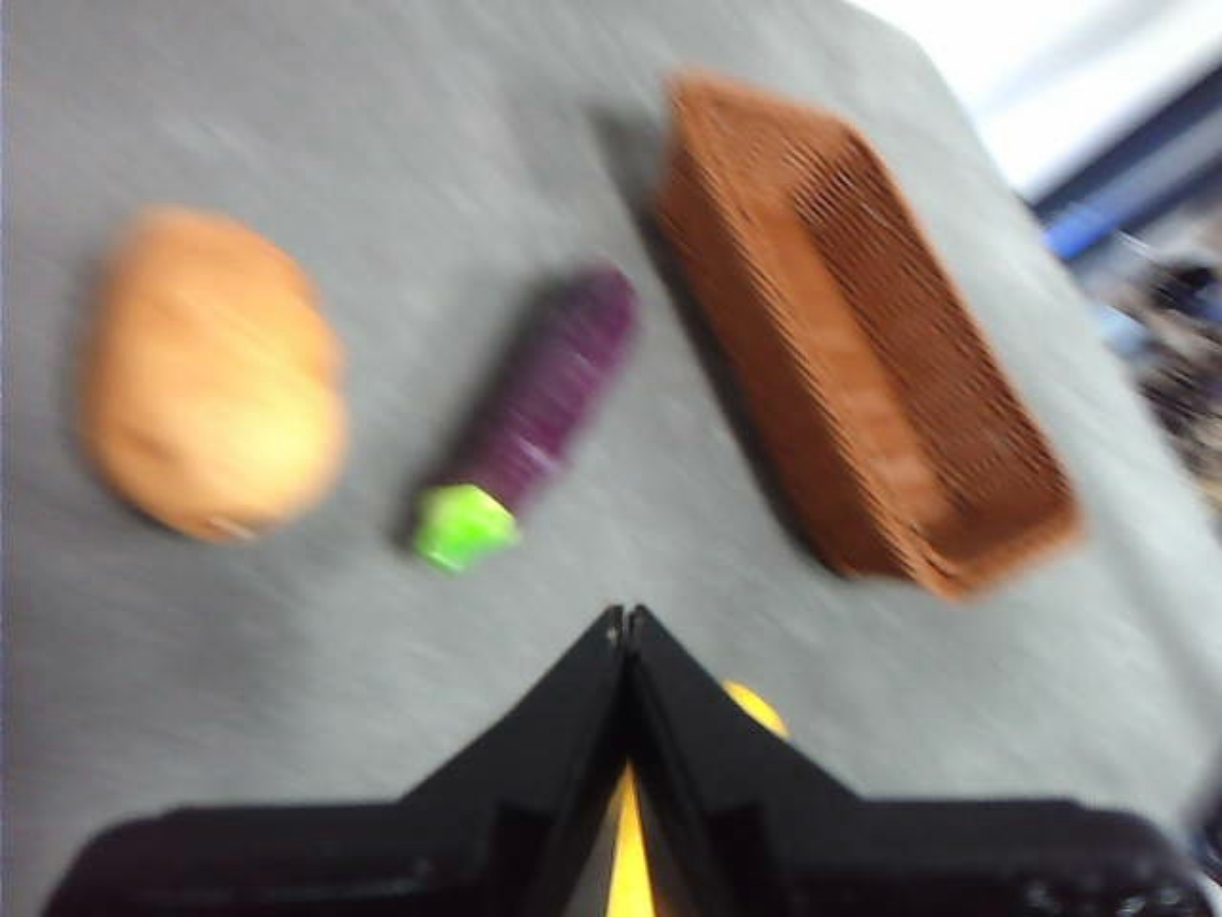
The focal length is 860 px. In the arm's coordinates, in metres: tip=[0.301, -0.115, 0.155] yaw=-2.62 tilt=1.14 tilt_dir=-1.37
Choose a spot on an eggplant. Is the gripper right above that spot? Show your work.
Eggplant: at (535, 405)
Spot straight below the gripper: (308, 854)
Gap right in the image ≈ 0.036 m
Gap up in the image ≈ 0.150 m
Image right, in the arm's axes = (cos(yaw), sin(yaw)) = (cos(-2.62), sin(-2.62)) = (-0.867, -0.498)
Image up, in the arm's axes = (-sin(yaw), cos(yaw)) = (0.498, -0.867)
Move = gap right × image right + gap up × image up = 0.036 × (-0.867, -0.498) + 0.150 × (0.498, -0.867) = (0.043, -0.148) m
Goal = tip + move = (0.301, -0.115) + (0.043, -0.148) = (0.344, -0.263) m
Distance to move = √(0.043² + (-0.148)²) = 0.154 m
Lined up (within 0.02 m)? 0.154 ≥ 0.02, so no
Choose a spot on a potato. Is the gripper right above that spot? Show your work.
Potato: at (207, 373)
Spot straight below the gripper: (308, 854)
Gap right in the image ≈ -0.066 m
Gap up in the image ≈ 0.098 m
Image right, in the arm's axes = (cos(yaw), sin(yaw)) = (cos(-2.62), sin(-2.62)) = (-0.867, -0.498)
Image up, in the arm's axes = (-sin(yaw), cos(yaw)) = (0.498, -0.867)
Move = gap right × image right + gap up × image up = -0.066 × (-0.867, -0.498) + 0.098 × (0.498, -0.867) = (0.106, -0.052) m
Goal = tip + move = (0.301, -0.115) + (0.106, -0.052) = (0.407, -0.167) m
Distance to move = √(0.106² + (-0.052)²) = 0.118 m
Lined up (within 0.02 m)? 0.118 ≥ 0.02, so no
